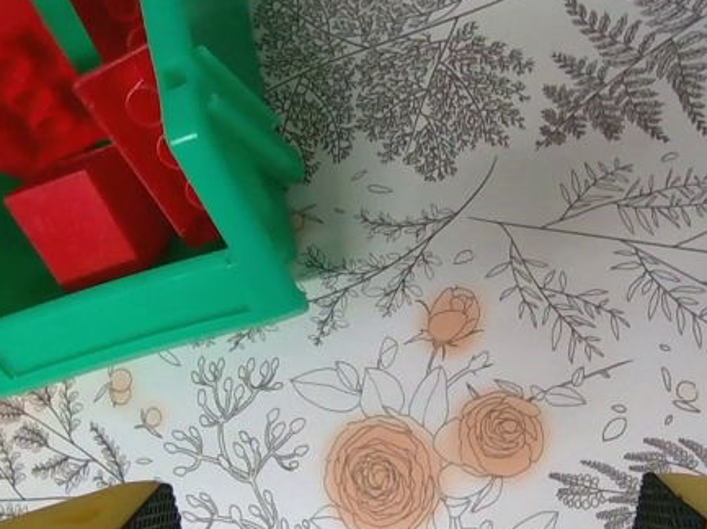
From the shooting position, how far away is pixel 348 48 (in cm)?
23.8

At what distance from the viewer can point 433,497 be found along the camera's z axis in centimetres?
20.0

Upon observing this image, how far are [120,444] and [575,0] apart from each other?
22.8 cm

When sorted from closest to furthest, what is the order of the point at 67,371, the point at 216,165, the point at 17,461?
the point at 216,165
the point at 67,371
the point at 17,461

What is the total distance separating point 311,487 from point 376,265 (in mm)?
78

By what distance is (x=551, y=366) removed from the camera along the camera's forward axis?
194 mm

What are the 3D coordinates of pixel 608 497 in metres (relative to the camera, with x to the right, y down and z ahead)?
(0.075, 0.069, 0.182)

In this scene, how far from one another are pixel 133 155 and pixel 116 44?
0.042m

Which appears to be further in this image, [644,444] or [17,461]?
[17,461]

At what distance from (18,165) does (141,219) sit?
0.042 metres

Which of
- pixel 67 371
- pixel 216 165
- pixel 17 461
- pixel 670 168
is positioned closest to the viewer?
pixel 216 165

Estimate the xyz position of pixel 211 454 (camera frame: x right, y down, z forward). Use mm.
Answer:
(-50, 67, 229)

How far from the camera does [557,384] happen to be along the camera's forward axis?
192 millimetres

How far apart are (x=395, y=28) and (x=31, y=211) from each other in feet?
0.456

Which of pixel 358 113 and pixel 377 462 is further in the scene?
pixel 358 113

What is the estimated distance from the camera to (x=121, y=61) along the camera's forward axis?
19.3cm

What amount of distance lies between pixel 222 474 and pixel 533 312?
121 mm

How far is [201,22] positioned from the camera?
195 millimetres

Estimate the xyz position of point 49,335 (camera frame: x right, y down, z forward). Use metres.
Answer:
(-0.095, 0.022, 0.206)

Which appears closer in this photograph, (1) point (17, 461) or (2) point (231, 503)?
(2) point (231, 503)

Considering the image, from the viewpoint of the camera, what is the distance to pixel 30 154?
0.214 m

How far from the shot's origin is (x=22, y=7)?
0.605 feet

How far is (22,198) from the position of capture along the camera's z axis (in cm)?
20.8
